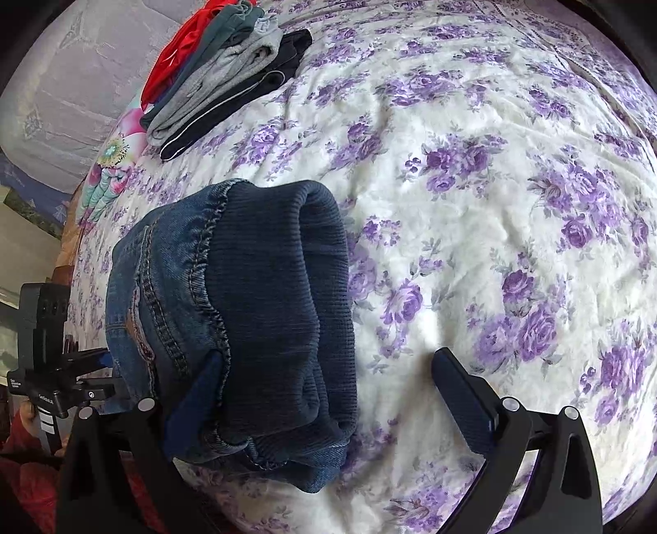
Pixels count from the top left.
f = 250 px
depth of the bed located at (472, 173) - 12 cm
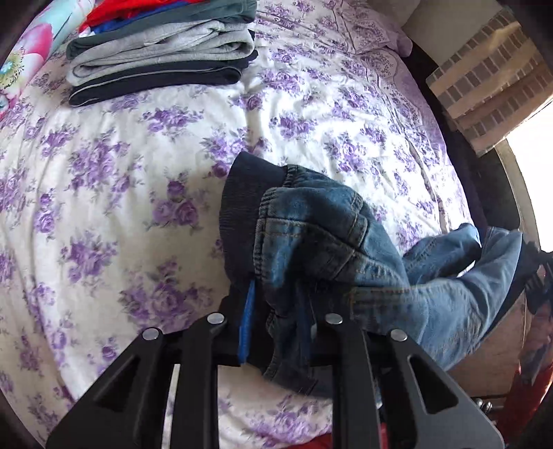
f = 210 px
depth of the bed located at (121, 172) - 16 cm
